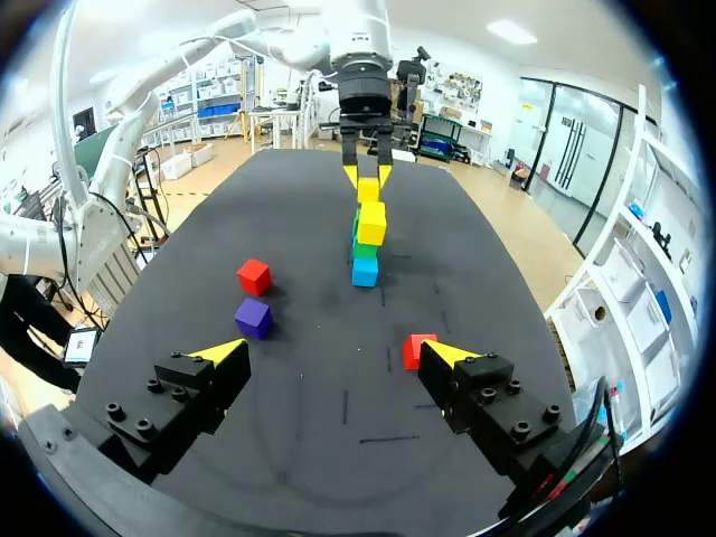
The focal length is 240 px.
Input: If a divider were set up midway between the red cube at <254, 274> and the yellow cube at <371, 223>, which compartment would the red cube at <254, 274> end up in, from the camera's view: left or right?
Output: left
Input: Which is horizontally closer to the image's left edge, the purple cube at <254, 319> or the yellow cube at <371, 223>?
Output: the purple cube
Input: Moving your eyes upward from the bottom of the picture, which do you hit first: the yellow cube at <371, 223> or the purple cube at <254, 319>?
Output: the purple cube
